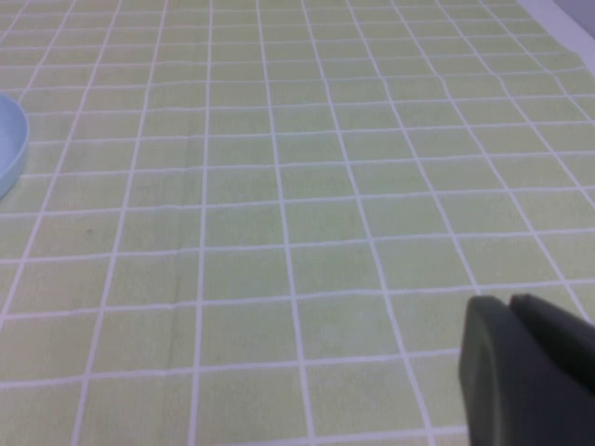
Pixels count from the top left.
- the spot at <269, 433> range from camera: 24.7cm.
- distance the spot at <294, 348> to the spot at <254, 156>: 17.5cm.
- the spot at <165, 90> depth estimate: 48.6cm.
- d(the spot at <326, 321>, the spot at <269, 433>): 6.9cm.
